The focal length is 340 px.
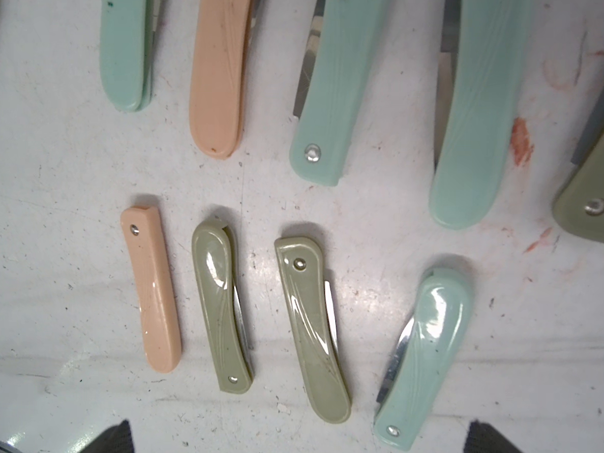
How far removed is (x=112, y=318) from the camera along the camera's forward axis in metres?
0.22

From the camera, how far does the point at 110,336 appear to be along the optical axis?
224 millimetres

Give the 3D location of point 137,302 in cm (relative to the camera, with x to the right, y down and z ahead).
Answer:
(-10.1, 4.4, 20.5)

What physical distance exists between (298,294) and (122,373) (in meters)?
0.16

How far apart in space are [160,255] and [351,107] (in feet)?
0.40

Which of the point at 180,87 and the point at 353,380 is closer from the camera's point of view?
the point at 180,87

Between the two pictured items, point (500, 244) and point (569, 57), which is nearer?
point (569, 57)

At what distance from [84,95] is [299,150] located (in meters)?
0.11

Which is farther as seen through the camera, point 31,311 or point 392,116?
point 31,311

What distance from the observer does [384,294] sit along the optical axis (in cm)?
15.7

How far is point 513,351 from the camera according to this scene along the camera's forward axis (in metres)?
0.15

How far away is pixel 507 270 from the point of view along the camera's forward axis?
13.8 cm

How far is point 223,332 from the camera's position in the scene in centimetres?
17.9

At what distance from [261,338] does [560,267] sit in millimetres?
140

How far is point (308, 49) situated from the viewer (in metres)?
0.13

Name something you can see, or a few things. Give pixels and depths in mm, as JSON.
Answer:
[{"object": "laid-out knives", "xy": [319, 325], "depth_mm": 161}]

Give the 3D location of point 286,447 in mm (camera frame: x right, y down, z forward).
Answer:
(-10, 131, 210)

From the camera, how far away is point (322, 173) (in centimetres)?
13.8
